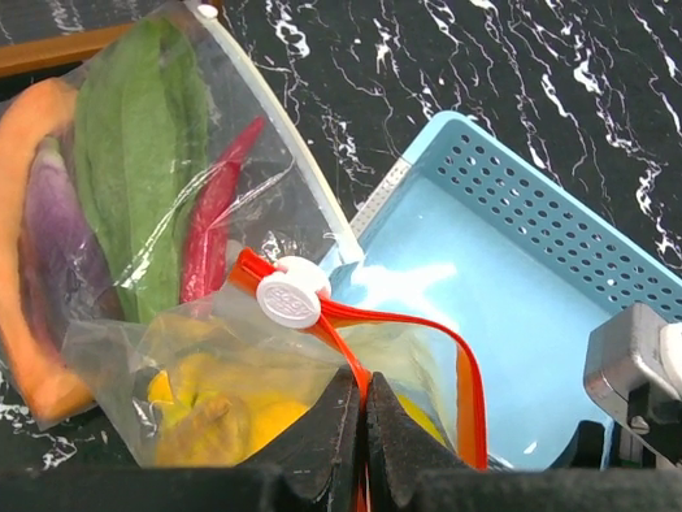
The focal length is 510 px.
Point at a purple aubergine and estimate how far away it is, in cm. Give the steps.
Pixel: (68, 259)
Edges: (25, 251), (90, 229)
Apparent span = sqrt((90 - 25)^2 + (251 - 229)^2) = 69 px
Actual span ≈ 4.3 cm
Depth = focal length * actual span / apparent span = 510 * 4.3 / 69 = 31.8 cm
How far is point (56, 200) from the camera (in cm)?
33.3
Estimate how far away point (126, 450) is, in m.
0.36
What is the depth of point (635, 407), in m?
0.17
